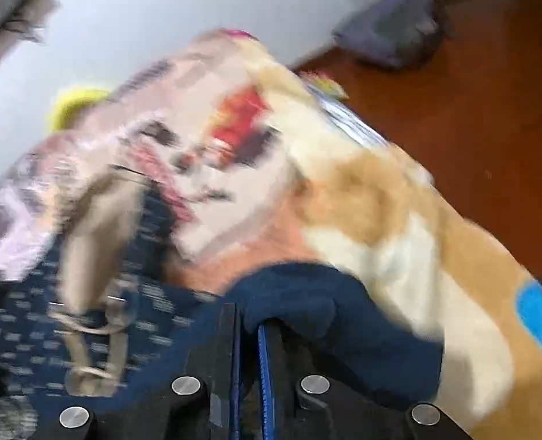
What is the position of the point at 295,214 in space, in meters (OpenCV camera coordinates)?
(0.020, -0.005, 0.291)

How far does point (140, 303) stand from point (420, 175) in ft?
0.882

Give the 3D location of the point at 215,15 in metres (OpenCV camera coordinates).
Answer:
(-0.201, -0.803, 1.213)

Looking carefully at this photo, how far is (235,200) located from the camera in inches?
16.22

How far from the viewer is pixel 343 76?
137.0 cm

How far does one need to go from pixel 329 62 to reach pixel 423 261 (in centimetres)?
145.9

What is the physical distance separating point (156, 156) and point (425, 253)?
432mm

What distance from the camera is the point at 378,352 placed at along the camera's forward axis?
12.9cm

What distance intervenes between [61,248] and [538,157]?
3.670 feet

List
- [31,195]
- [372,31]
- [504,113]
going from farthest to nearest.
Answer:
[372,31] > [504,113] > [31,195]

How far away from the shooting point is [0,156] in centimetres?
123.7

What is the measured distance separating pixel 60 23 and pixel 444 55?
1.488 meters

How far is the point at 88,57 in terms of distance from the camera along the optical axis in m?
1.144

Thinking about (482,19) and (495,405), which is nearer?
(495,405)

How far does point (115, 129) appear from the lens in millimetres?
580

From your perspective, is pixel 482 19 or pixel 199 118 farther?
pixel 482 19

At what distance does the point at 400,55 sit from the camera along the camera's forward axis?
1.134 meters

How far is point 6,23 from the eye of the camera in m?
0.903

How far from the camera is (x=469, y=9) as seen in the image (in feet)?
4.361

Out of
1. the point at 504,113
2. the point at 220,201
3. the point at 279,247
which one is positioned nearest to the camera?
the point at 279,247

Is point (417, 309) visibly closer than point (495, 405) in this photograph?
No

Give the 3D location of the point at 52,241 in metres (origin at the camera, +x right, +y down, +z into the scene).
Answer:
(-0.294, 0.028, 0.415)

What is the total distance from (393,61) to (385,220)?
1118 millimetres
